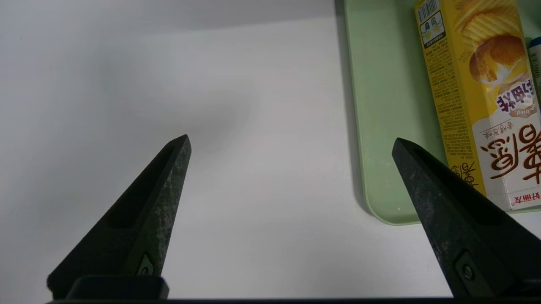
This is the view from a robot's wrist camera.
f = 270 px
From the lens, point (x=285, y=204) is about 28.9cm away.
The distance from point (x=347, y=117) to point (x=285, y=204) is 11.4cm.
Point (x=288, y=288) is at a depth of 28.8cm.
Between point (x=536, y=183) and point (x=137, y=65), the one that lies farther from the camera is point (x=137, y=65).
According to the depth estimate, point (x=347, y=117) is 28.9cm from the camera.
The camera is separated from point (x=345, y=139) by 28.9cm.
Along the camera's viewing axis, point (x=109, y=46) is 29.1cm out.
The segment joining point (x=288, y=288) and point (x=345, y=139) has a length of 16.9cm.
